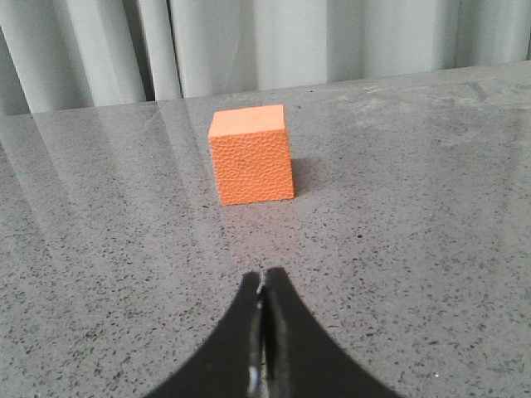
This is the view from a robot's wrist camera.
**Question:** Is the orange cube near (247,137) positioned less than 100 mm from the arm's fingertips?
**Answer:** No.

